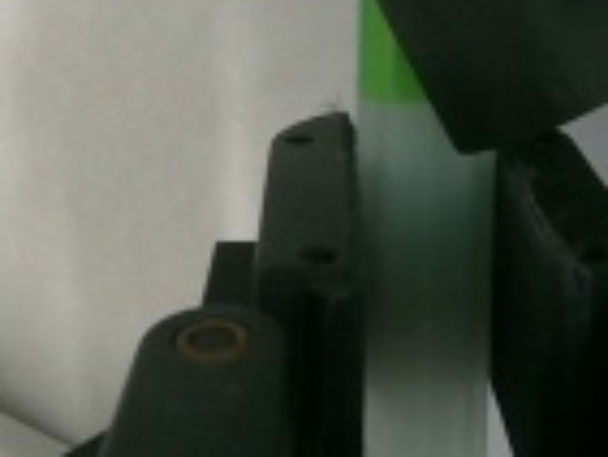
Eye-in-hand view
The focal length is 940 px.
The distance from the camera to the spot at (450, 441) is 0.085 meters.
Of the spot at (571, 325) and the spot at (109, 407), the shallower in depth is the spot at (571, 325).
The camera depth at the spot at (53, 403) is 0.155 meters.
The range from the camera to the spot at (10, 88) is 0.149 meters.
In the real scene, the spot at (450, 441) and the spot at (239, 32) are separated by 0.088 meters, point to point.
